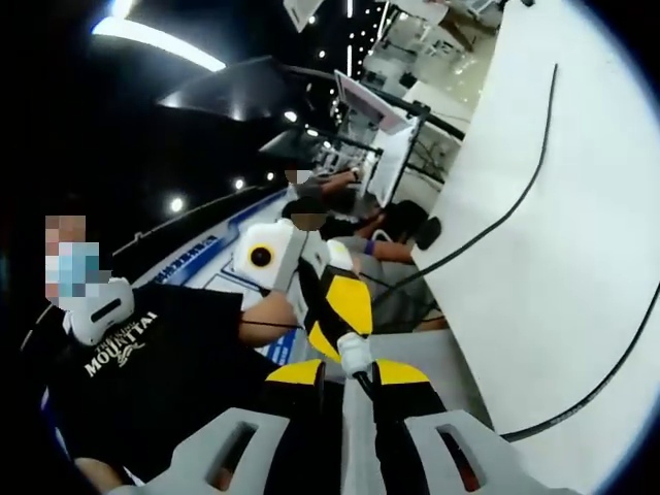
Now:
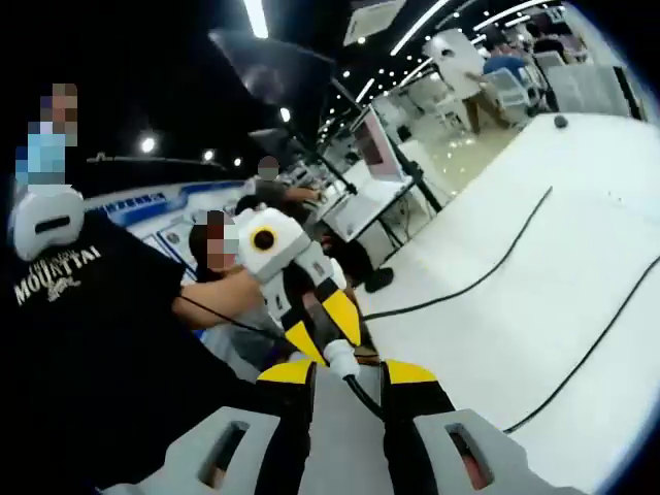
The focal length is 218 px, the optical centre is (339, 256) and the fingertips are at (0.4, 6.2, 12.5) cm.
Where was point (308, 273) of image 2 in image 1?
[313, 267]
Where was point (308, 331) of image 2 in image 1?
[323, 329]
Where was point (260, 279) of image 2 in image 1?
[281, 290]
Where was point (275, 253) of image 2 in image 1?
[279, 262]
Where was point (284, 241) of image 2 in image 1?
[280, 249]
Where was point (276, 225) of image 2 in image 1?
[266, 238]
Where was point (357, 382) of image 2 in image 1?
[368, 377]
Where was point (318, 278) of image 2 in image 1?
[319, 270]
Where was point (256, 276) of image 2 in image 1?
[275, 289]
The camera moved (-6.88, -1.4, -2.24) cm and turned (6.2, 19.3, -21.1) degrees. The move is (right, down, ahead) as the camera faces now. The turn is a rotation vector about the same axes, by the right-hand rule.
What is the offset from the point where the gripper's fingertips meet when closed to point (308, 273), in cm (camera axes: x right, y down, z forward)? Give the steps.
In image 1: (313, 267)
Lens distortion: small
Corrected for the turn = (313, 267) rotated by (-6.2, -19.3, 21.1) degrees = (226, 267)
Parallax in x = 226 - 308 = -82 px
Pixels from centre = 226 - 339 = -113 px
Depth = (focal length × move right - pixels from centre × move ahead) / parallax = (218 × (-6.88) - (-113) × (-2.24)) / (-82) = (-1499.84 - 253.12) / (-82) = -1752.96 / (-82) = 21.4 cm
Right of the camera = (x - centre x) × depth / focal length = (308 - 339) × 21.4 / 218 = -3.0 cm
Down from the camera = (y - centre y) × depth / focal length = (273 - 256) × 21.4 / 218 = 1.7 cm
Offset = (right, down, depth) - fingertips = (-3.0, 1.7, 21.4) - (0.4, 6.2, 12.5) = (-3.4, -4.5, 8.9) cm
Would closing now pinch that exact spot? no
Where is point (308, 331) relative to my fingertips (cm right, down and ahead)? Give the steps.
In image 1: (323, 329)
Lens distortion: small
Corrected for the turn = (323, 329) rotated by (-6.2, -19.3, 21.1) degrees = (208, 339)
Parallax in x = 208 - 308 = -100 px
Pixels from centre = 208 - 339 = -131 px
Depth = (focal length × move right - pixels from centre × move ahead) / parallax = (218 × (-6.88) - (-131) × (-2.24)) / (-100) = (-1499.84 - 293.44) / (-100) = -1793.28 / (-100) = 17.9 cm
Right of the camera ≈ -2.7 cm
Down from the camera ≈ 6.5 cm
Offset = (right, down, depth) - fingertips = (-2.7, 6.5, 17.9) - (0.4, 6.2, 12.5) = (-3.1, 0.3, 5.4) cm
Would closing now pinch that exact spot? no
